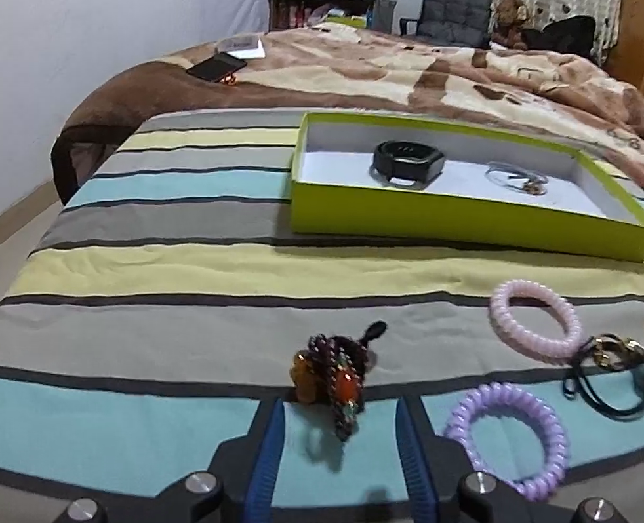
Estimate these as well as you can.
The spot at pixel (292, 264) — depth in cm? 22.0 centimetres
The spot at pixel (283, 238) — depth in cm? 23.9 centimetres
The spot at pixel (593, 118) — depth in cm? 85.6 centimetres
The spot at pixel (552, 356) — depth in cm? 17.1 centimetres
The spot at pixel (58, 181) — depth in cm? 79.8 centimetres
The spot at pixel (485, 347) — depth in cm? 17.6 centimetres
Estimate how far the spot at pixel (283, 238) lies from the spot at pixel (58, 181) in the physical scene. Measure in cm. 84.2 centimetres
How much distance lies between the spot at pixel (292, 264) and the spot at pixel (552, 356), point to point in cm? 14.5 centimetres
